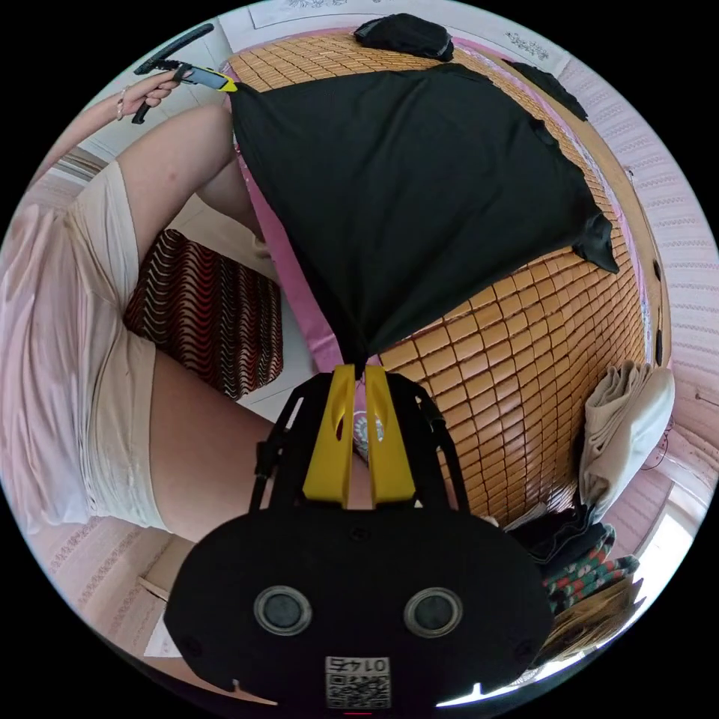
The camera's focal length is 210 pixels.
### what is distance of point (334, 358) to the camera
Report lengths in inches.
Point (334, 358) sits about 14.7 in away.

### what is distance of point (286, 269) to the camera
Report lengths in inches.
Point (286, 269) sits about 13.5 in away.

